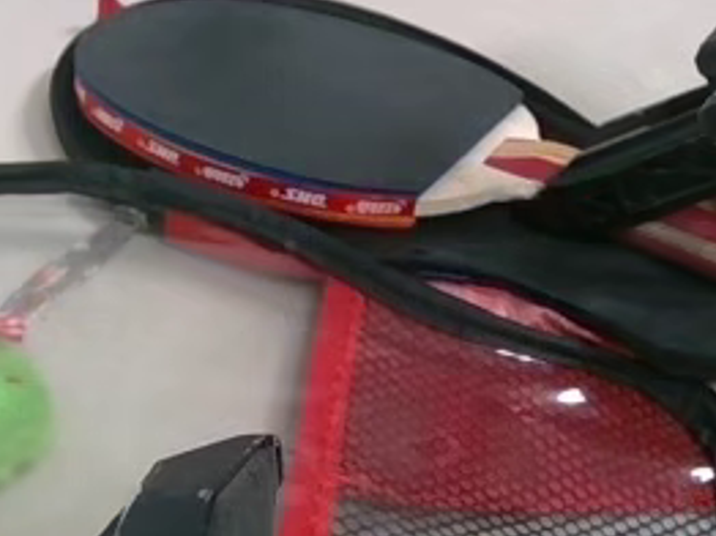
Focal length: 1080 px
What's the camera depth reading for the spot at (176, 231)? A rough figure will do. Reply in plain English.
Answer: As far as I can tell, the spot at (176, 231) is 0.33 m from the camera.
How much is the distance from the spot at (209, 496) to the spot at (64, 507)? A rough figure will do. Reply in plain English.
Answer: A string stretched from the spot at (209, 496) to the spot at (64, 507) would measure 0.18 m.
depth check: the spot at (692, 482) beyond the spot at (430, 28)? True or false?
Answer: false
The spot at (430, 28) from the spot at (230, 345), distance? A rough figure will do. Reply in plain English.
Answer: Straight-line distance, the spot at (430, 28) to the spot at (230, 345): 0.23 m.
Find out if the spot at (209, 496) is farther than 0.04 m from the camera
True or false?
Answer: true
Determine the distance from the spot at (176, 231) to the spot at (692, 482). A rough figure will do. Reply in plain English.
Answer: The spot at (176, 231) and the spot at (692, 482) sit about 0.17 m from each other.
